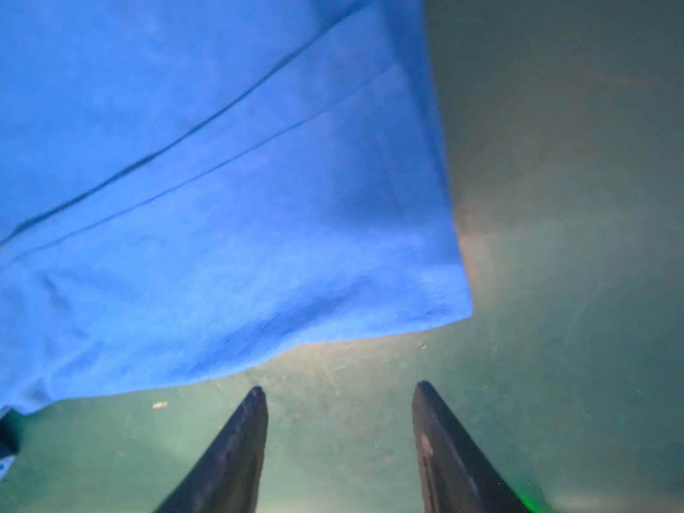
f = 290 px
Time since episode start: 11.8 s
Let me know the depth of the surface at x=263, y=375. A rough figure will do. ~7 inches.
please estimate depth for the point at x=188, y=178
A rough figure will do. ~5 inches.
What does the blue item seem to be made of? Fabric
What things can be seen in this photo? A piece of blue cloth on a dark green surface, with two dark gripper fingers at the bottom edge.
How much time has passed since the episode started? 11.8 seconds
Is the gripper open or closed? Open
Could you estimate how far the surface at x=174, y=388 is from the camera? A rough figure will do. ~7 inches.
